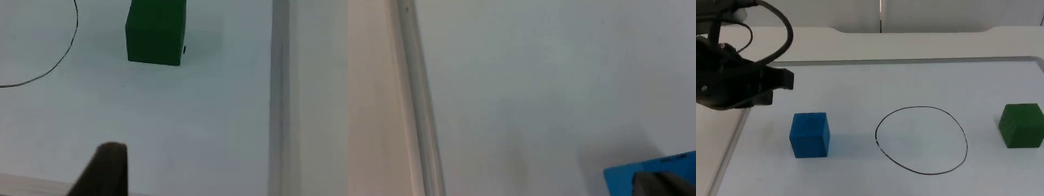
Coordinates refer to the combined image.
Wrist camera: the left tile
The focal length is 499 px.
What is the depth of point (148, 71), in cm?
46.1
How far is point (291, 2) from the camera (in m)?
0.514
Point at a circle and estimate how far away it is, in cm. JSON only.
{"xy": [7, 32], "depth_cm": 50.3}
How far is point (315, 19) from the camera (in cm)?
49.6
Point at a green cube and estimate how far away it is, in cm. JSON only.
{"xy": [156, 27], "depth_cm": 42.6}
